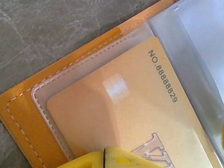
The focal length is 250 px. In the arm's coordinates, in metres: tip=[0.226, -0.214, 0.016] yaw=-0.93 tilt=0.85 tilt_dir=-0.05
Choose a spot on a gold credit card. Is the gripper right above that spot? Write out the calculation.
Gold credit card: at (121, 112)
Where the gripper would land: (96, 158)
Error right in the picture: about 0.005 m
Error up in the picture: about 0.017 m
Picture right, in the arm's axes = (cos(yaw), sin(yaw)) = (cos(-0.93), sin(-0.93)) = (0.598, -0.802)
Picture up, in the arm's axes = (-sin(yaw), cos(yaw)) = (0.802, 0.598)
Move = error right * picture right + error up * picture up = 0.005 * (0.598, -0.802) + 0.017 * (0.802, 0.598) = (0.017, 0.006) m
New position = tip + move = (0.226, -0.214) + (0.017, 0.006) = (0.243, -0.208) m
Length of the move = sqrt(0.017^2 + 0.006^2) = 0.018 m
Lined up (within 0.02 m)? 0.018 < 0.02, so yes
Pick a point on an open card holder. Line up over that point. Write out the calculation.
Open card holder: at (22, 122)
Where the gripper would land: (96, 158)
Error right in the picture: about -0.030 m
Error up in the picture: about 0.015 m
Picture right, in the arm's axes = (cos(yaw), sin(yaw)) = (cos(-0.93), sin(-0.93)) = (0.598, -0.802)
Picture up, in the arm's axes = (-sin(yaw), cos(yaw)) = (0.802, 0.598)
Move = error right * picture right + error up * picture up = -0.030 * (0.598, -0.802) + 0.015 * (0.802, 0.598) = (-0.006, 0.033) m
New position = tip + move = (0.226, -0.214) + (-0.006, 0.033) = (0.220, -0.181) m
Length of the move = sqrt((-0.006)^2 + 0.033^2) = 0.034 m
Lined up to begin with (within 0.02 m)? 0.034 >= 0.02, so no
